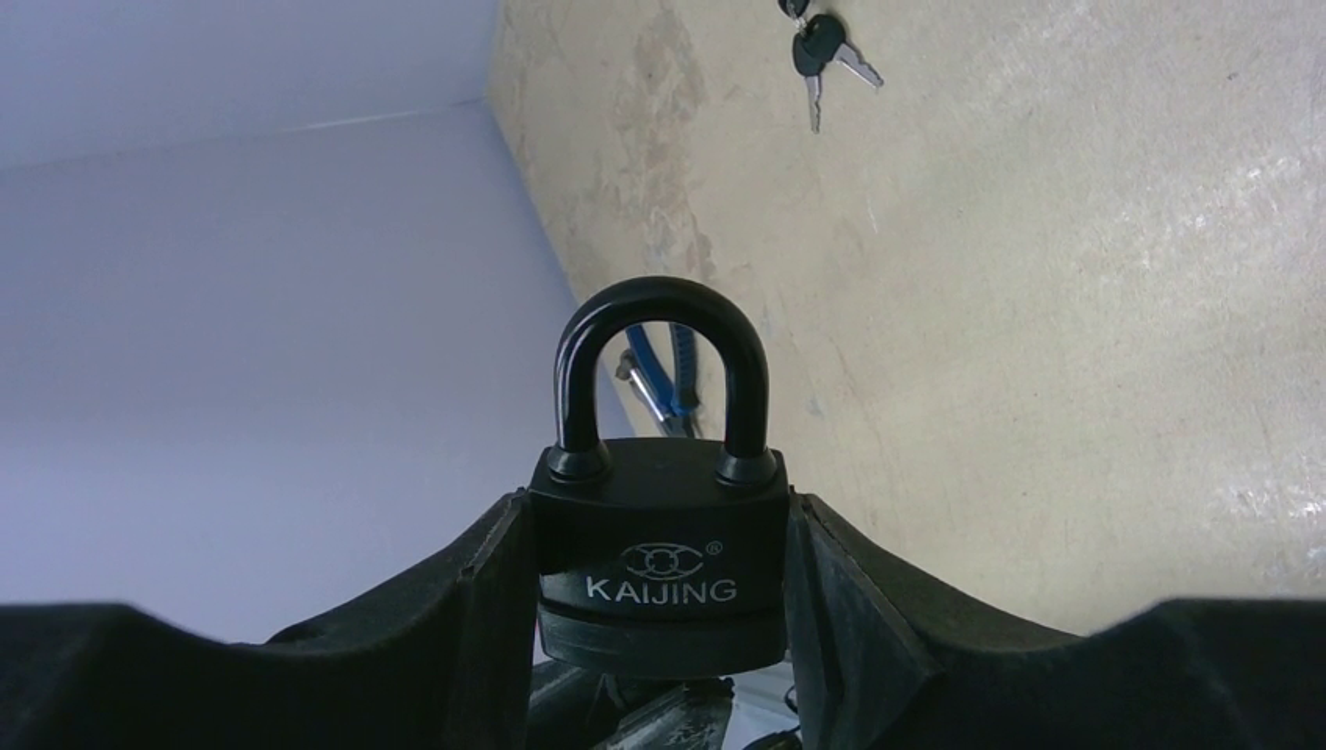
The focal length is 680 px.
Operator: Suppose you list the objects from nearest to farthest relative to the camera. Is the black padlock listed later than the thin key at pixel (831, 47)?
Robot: No
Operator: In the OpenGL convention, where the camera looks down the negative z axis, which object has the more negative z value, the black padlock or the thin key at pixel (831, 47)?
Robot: The thin key
